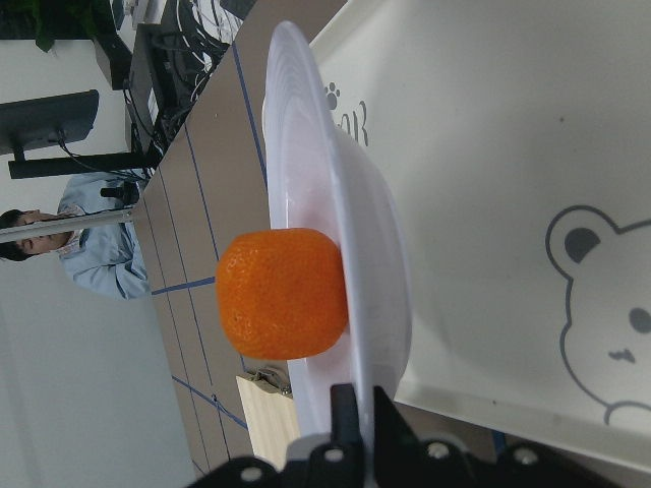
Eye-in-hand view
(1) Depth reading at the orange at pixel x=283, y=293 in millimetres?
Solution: 155 millimeters
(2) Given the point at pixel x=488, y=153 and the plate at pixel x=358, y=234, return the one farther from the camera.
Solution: the point at pixel x=488, y=153
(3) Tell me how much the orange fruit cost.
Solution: Can't tell from the photo.
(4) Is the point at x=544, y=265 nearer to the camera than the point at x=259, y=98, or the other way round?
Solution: the point at x=544, y=265
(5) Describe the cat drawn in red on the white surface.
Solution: The drawing on the white surface is grey, not red, and it looks like a bear rather than a cat.
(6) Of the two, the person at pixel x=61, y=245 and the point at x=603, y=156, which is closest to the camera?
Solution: the point at x=603, y=156
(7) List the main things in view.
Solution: An orange fruit, a white dish, a white surface with a bear drawing, a clipboard, a black gripper, a monitor, cables, blue lines on the floor and a person.
